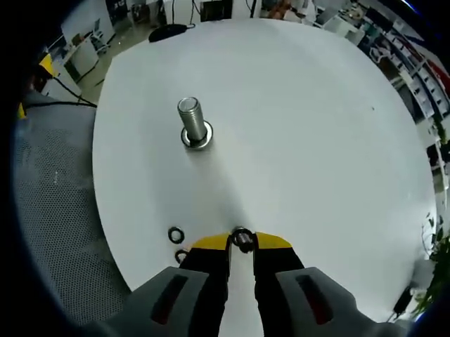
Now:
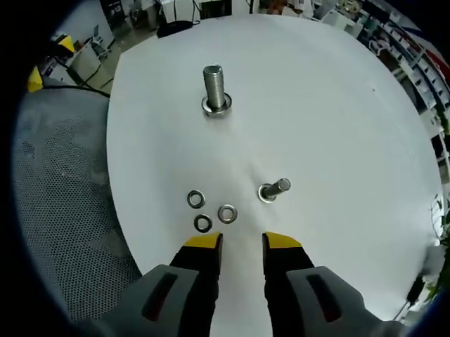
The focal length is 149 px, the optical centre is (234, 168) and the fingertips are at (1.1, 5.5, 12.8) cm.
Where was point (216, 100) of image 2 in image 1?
[195, 134]
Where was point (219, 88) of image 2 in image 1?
[197, 122]
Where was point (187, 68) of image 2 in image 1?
[174, 83]
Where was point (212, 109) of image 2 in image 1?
[192, 142]
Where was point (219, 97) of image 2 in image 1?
[198, 131]
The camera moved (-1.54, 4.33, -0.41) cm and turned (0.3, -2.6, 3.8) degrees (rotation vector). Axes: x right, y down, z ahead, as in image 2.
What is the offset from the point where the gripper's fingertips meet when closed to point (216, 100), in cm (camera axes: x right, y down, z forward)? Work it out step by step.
In image 1: (195, 134)
Lens distortion: too large to triangulate
Depth by eye ≈ 15.3 cm
Right of the camera ≈ -2.1 cm
Down from the camera ≈ -7.6 cm
From the fingertips = (right, down, depth) - fingertips = (-2.1, -7.6, 15.3) - (1.1, 5.5, 12.8) = (-3.2, -13.1, 2.5) cm
Would closing now pinch that exact spot? no
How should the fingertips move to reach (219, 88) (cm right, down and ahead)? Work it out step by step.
In image 1: (197, 122)
Lens distortion: too large to triangulate
Depth by eye ≈ 13.5 cm
Right of the camera ≈ -1.6 cm
Down from the camera ≈ -8.2 cm
From the fingertips = (right, down, depth) - fingertips = (-1.6, -8.2, 13.5) - (1.1, 5.5, 12.8) = (-2.7, -13.7, 0.7) cm
Would closing now pinch that exact spot? no
